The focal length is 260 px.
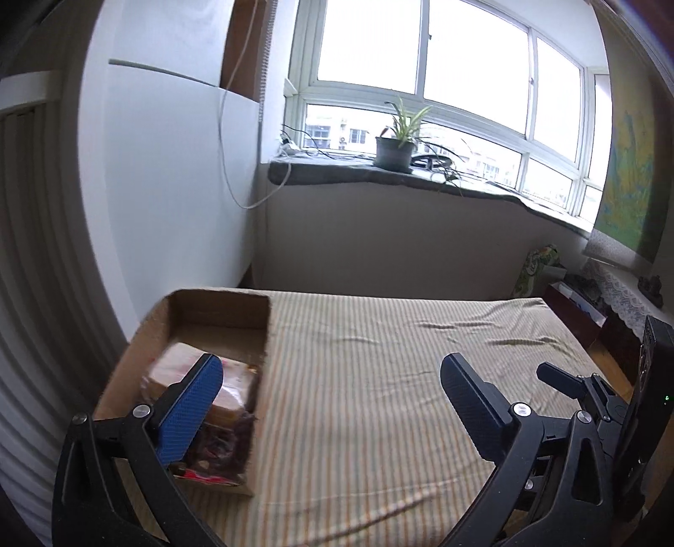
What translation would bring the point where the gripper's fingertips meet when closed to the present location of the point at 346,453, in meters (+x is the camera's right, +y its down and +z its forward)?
(0.015, 0.144, 0.092)

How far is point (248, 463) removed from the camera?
15.5 cm

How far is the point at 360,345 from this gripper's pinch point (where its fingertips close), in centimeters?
24.9

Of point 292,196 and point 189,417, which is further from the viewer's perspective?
point 292,196

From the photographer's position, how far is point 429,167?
1.167m

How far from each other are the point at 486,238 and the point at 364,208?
0.481 metres

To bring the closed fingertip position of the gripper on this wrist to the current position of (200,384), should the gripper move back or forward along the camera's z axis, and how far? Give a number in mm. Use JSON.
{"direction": "back", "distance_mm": 42}

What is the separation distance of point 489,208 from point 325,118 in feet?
3.465

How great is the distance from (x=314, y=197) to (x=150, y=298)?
59.8 centimetres

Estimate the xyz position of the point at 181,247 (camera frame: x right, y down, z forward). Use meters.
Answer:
(-0.249, -0.054, 0.376)

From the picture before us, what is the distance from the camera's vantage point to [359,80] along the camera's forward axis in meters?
1.172

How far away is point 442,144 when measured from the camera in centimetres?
136.2

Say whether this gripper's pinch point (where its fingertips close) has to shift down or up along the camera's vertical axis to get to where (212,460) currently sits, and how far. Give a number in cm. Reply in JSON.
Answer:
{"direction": "down", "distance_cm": 12.5}

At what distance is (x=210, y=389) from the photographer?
0.316 feet

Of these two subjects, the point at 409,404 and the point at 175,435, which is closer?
the point at 175,435

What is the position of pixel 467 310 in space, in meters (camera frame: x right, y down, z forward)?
(0.272, 0.061, 0.467)

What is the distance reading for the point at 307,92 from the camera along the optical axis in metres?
1.188

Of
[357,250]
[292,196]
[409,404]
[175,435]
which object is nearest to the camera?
[175,435]

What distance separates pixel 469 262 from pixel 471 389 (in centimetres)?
94.0

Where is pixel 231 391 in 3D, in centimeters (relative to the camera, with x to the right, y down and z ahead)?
(-9.2, 10.3, 21.0)

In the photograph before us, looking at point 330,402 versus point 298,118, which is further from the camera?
point 298,118

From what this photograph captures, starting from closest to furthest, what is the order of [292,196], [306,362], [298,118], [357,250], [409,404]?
[409,404]
[306,362]
[292,196]
[357,250]
[298,118]

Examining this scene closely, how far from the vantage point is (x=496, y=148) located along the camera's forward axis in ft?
4.373

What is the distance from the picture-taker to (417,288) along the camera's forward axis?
93.4 centimetres

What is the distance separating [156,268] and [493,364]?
1.742 feet

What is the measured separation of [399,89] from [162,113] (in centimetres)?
145.3

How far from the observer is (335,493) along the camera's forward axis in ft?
0.600
